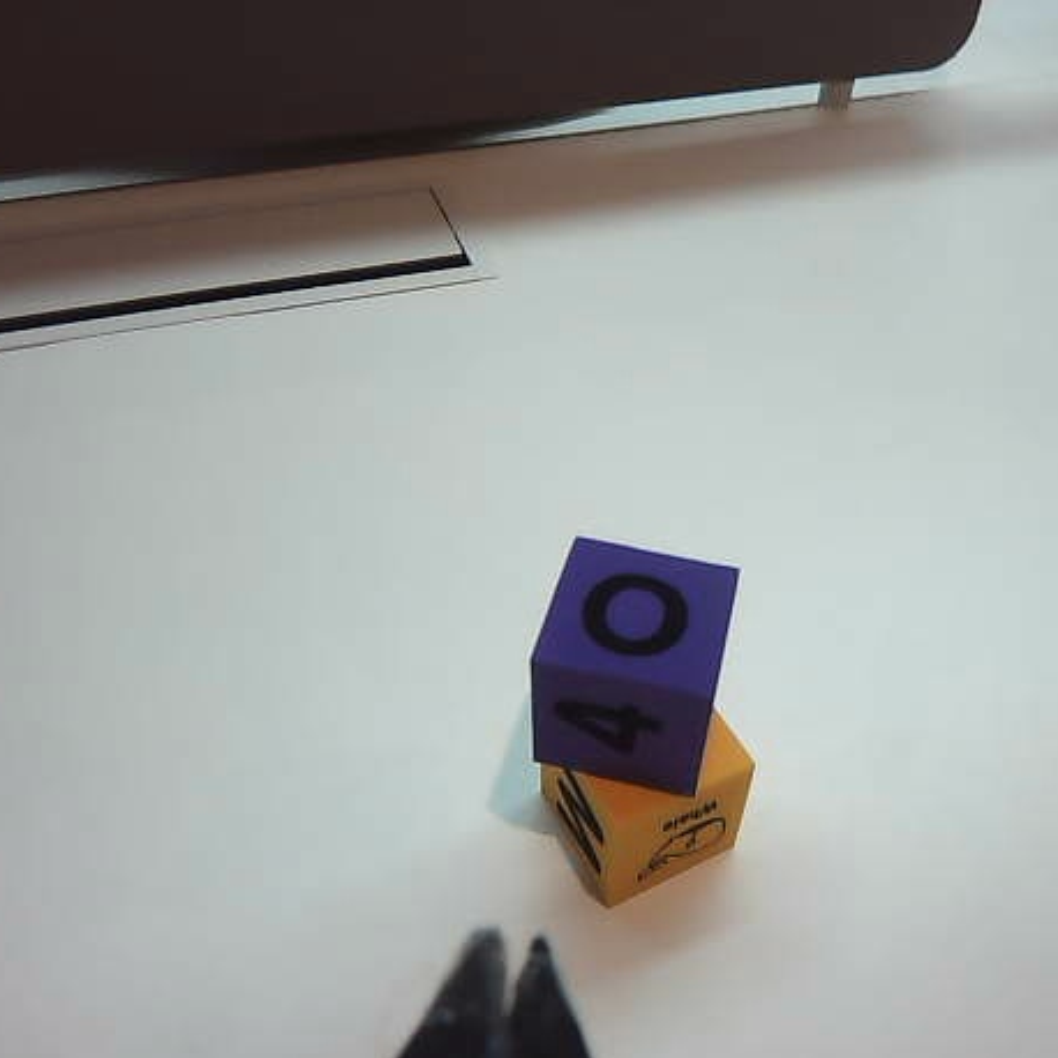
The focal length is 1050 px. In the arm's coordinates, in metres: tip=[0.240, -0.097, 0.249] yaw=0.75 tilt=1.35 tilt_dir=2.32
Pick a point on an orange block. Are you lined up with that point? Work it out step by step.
Orange block: pixel (657, 825)
Going straight down, the gripper lands: below the image
Gap right in the image: about 0.026 m
Gap up in the image: about 0.138 m
Image right, in the arm's axes = (cos(yaw), sin(yaw)) = (cos(0.75), sin(0.75)) = (0.732, 0.682)
Image up, in the arm's axes = (-sin(yaw), cos(yaw)) = (-0.682, 0.732)
Move = gap right * image right + gap up * image up = 0.026 * (0.732, 0.682) + 0.138 * (-0.682, 0.732) = (-0.075, 0.119) m
Target = tip + move = (0.240, -0.097) + (-0.075, 0.119) = (0.165, 0.022) m
Length of the move = sqrt((-0.075)^2 + 0.119^2) = 0.141 m
Lined up (within 0.02 m)? 0.141 >= 0.02, so no
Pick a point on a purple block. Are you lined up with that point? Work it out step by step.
Purple block: pixel (636, 659)
Going straight down, the gripper lands: below the image
Gap right in the image: about 0.017 m
Gap up in the image: about 0.150 m
Image right, in the arm's axes = (cos(yaw), sin(yaw)) = (cos(0.75), sin(0.75)) = (0.732, 0.682)
Image up, in the arm's axes = (-sin(yaw), cos(yaw)) = (-0.682, 0.732)
Move = gap right * image right + gap up * image up = 0.017 * (0.732, 0.682) + 0.150 * (-0.682, 0.732) = (-0.090, 0.121) m
Target = tip + move = (0.240, -0.097) + (-0.090, 0.121) = (0.150, 0.024) m
Length of the move = sqrt((-0.090)^2 + 0.121^2) = 0.151 m
Lined up (within 0.02 m)? 0.151 >= 0.02, so no
